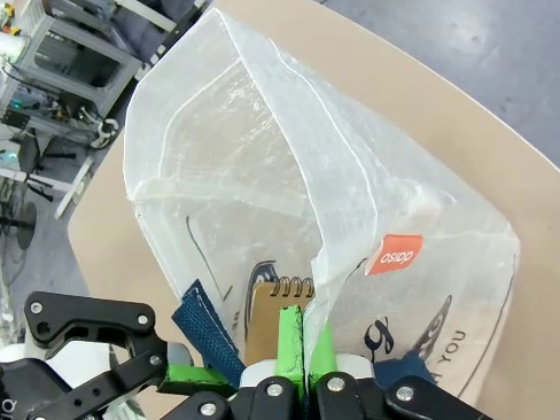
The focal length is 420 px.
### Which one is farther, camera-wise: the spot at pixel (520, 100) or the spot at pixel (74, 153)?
the spot at pixel (74, 153)

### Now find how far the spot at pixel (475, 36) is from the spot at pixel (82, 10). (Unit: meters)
2.27 metres

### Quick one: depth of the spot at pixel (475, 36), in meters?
1.27 metres

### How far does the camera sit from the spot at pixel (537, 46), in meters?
1.13 metres

